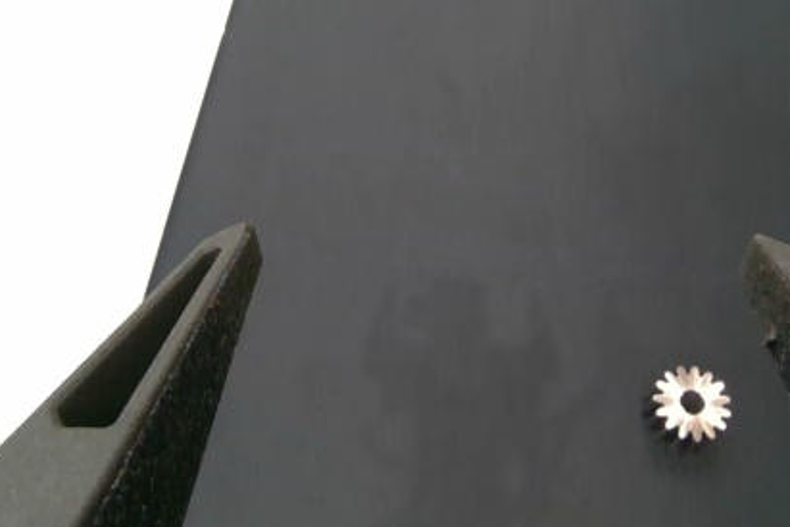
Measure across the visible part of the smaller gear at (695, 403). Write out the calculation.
Actual size ~ 5.0 cm
Endpoints: (656, 403), (727, 403)
Apparent size = 727 - 656 = 71 px
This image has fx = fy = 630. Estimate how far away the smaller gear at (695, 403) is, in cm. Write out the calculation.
Distance from the camera = focal length * actual size / apparent size = 630 * 5.0 / 71 = 44.4 cm
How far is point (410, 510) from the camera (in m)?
0.405
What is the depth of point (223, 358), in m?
0.105
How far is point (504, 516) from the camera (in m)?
0.403
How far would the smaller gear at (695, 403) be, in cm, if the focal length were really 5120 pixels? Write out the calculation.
Distance from the camera = focal length * actual size / apparent size = 5120 * 5.0 / 71 = 360.6 cm
